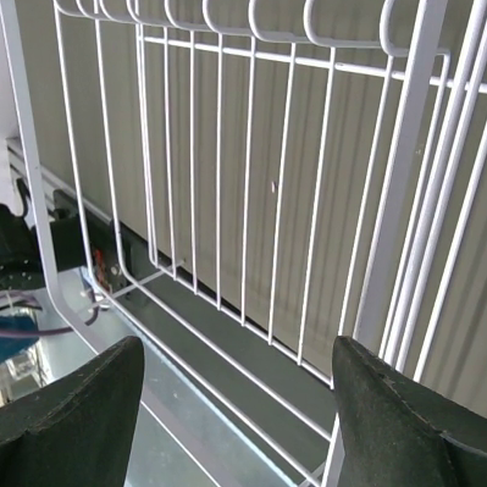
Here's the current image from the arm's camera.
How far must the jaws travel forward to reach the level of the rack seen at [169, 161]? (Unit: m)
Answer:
0.264
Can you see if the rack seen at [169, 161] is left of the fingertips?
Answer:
Yes
